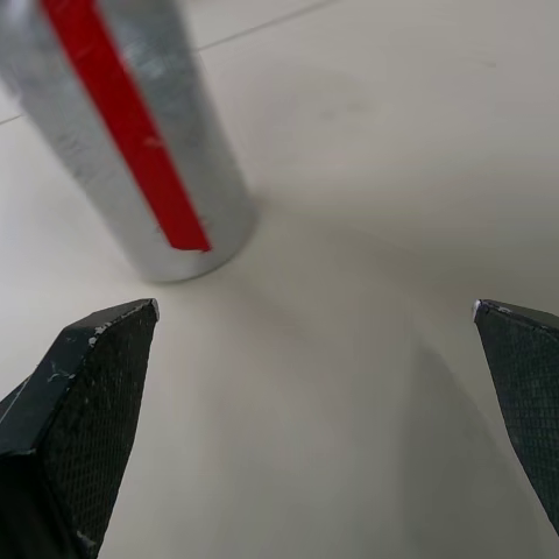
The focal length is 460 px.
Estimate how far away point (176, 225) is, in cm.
13.1
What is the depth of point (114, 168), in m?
0.117
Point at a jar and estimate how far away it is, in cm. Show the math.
Pixel: (120, 127)
Opposite edges: (58, 155), (193, 58)
Size in pixels = √((193 - 58)² + (155 - 58)²) = 166 px
Actual size ≈ 4.2 cm
Distance = focal length × actual size / size in pixels = 460 × 4.2 / 166 = 11.6 cm
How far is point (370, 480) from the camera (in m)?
0.093
